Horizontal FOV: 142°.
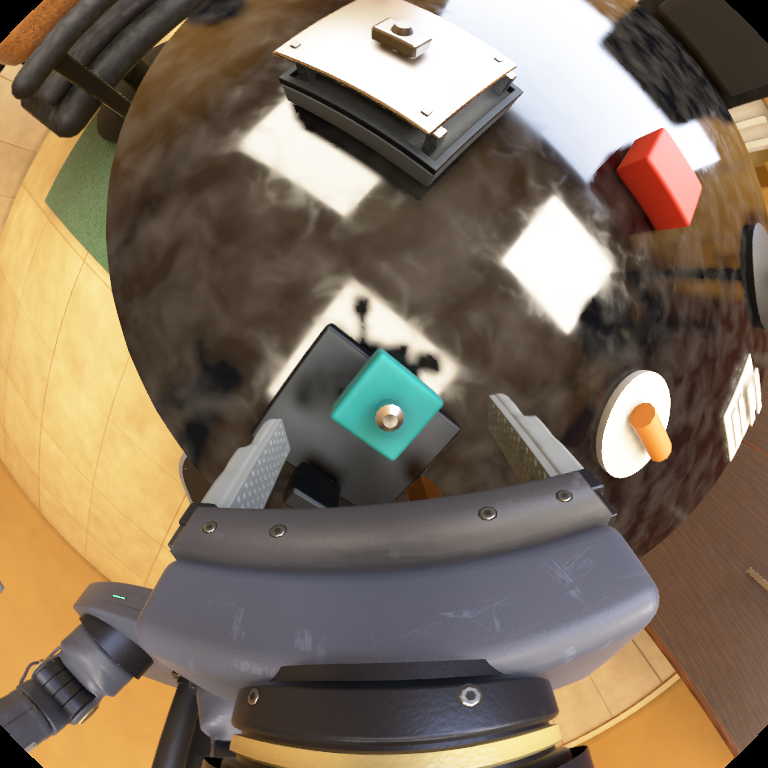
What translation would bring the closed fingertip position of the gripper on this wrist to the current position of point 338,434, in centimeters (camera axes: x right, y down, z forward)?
(-3.2, 1.3, 4.7)

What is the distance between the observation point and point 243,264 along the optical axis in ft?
0.646

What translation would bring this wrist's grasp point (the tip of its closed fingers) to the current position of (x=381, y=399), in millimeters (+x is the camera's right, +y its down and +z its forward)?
(-2, -12, 16)

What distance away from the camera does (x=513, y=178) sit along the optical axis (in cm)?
19.3

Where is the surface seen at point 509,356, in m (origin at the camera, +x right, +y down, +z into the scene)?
(0.098, -0.022, 0.228)

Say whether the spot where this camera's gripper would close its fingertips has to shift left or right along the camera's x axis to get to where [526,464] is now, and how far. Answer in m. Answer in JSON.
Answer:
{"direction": "right", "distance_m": 0.055}

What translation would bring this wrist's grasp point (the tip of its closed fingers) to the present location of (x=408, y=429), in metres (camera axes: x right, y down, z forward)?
(0.014, 0.006, 0.022)

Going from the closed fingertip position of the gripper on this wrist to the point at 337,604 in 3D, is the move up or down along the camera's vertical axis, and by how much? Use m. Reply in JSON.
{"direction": "down", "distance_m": 0.019}

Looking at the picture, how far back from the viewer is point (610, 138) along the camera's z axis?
0.595ft

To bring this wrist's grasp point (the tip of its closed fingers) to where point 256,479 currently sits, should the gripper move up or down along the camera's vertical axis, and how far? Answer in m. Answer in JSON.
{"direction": "down", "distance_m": 0.019}

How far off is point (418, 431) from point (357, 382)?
0.156 ft

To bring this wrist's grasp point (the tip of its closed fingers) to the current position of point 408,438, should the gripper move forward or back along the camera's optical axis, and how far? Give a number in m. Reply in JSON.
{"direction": "forward", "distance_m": 0.023}

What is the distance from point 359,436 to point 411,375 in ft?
0.157

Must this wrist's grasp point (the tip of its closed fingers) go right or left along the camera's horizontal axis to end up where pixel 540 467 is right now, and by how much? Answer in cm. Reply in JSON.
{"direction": "right", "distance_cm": 5.5}

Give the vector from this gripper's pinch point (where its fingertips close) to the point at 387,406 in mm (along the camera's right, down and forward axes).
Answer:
(1, -9, 4)

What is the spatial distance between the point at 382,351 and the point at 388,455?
0.209 feet

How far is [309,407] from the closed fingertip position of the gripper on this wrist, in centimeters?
6.6

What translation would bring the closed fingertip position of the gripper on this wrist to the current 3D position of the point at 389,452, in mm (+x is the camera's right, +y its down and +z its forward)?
(2, 21, 25)

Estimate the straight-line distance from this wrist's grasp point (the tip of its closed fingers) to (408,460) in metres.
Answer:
0.067

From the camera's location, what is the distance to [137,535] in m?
1.134
